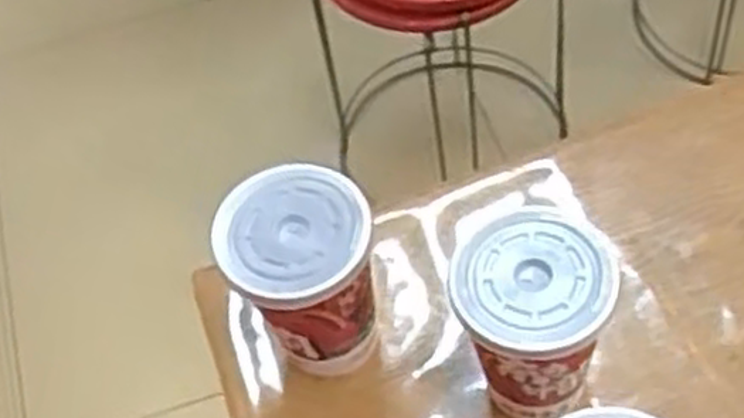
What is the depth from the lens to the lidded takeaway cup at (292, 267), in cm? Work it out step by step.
Opposite edges: (306, 162), (306, 368)
True span across the view ≈ 12.1 cm
Apparent span = 368 − 162 = 206 px
Focal length ≈ 1030 px
Distance from the camera = focal length × true span / apparent span = 1030 × 12.1 / 206 = 60.5 cm
